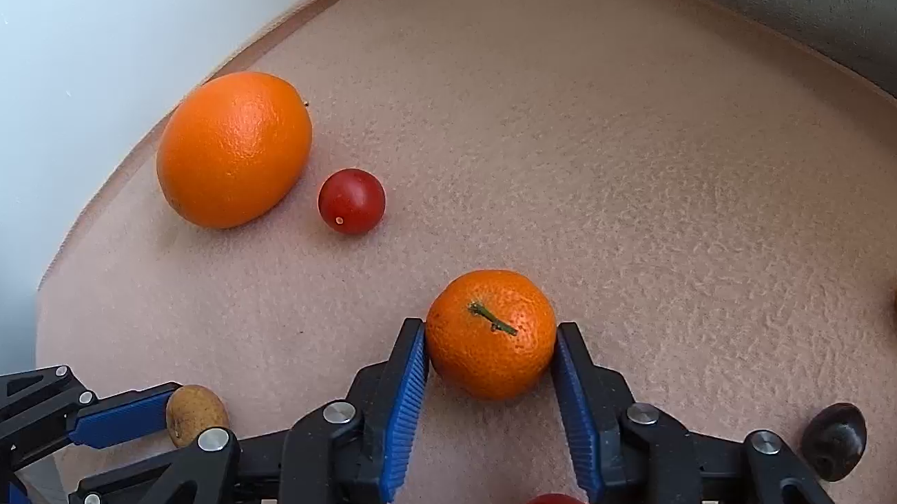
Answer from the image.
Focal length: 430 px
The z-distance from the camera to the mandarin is ten centimetres.
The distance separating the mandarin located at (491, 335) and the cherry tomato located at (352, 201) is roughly seven centimetres.
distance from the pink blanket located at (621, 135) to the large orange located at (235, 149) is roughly fifteen centimetres
